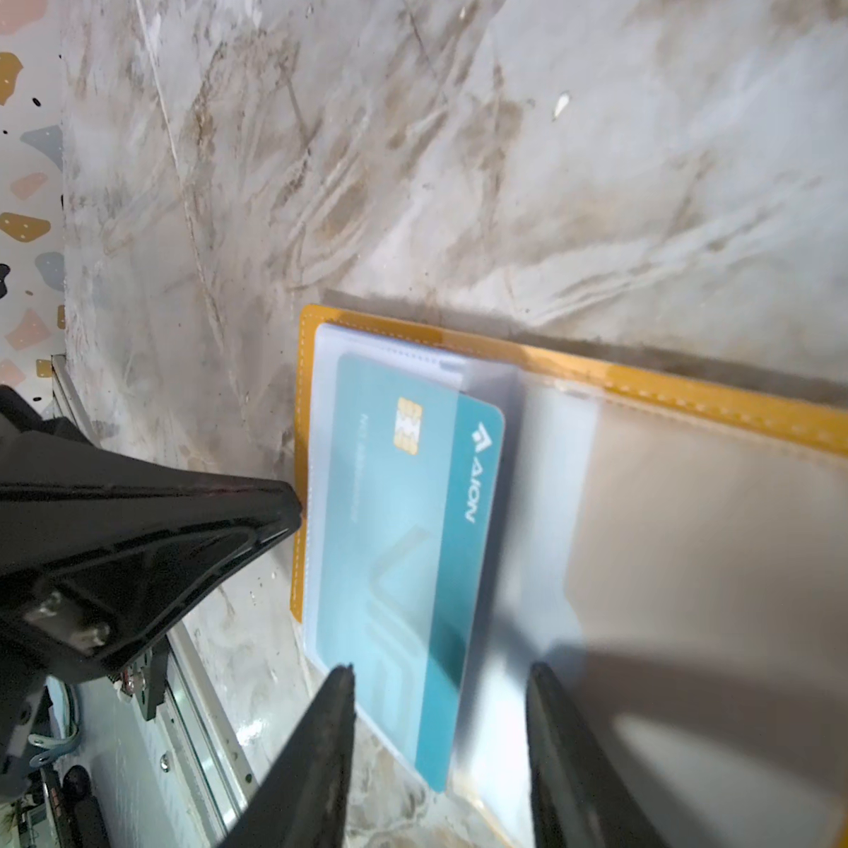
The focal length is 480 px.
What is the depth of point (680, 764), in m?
0.080
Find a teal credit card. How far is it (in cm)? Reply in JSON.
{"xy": [415, 434], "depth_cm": 10.4}
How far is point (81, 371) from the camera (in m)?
0.436
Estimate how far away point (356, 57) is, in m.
0.131
